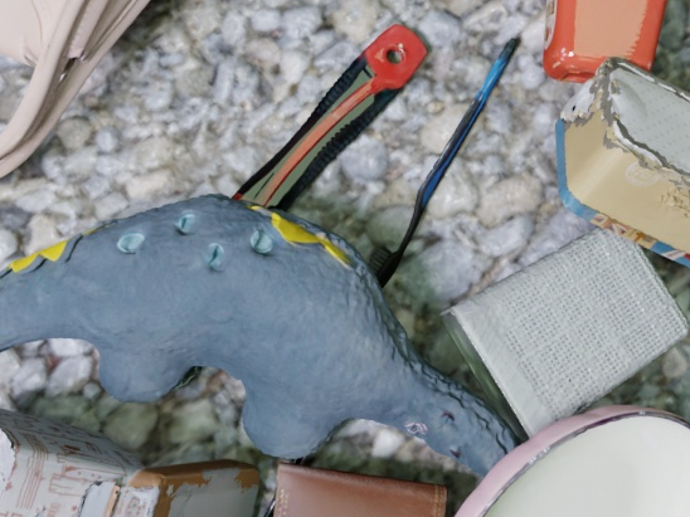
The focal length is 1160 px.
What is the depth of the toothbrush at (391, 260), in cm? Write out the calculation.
Opposite edges: (520, 40), (375, 271)
Physical span across the view: about 17.2 cm
Apparent span = sqrt((520 - 375)^2 + (271 - 40)^2) = 273 px
Distance from the camera = focal length * physical span / apparent span = 1160 * 17.2 / 273 = 73.1 cm
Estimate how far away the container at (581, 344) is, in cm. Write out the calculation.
Opposite edges: (478, 384), (661, 278)
Physical span across the view: about 12.4 cm
Apparent span = sqrt((661 - 478)^2 + (384 - 278)^2) = 211 px
Distance from the camera = focal length * physical span / apparent span = 1160 * 12.4 / 211 = 68.2 cm
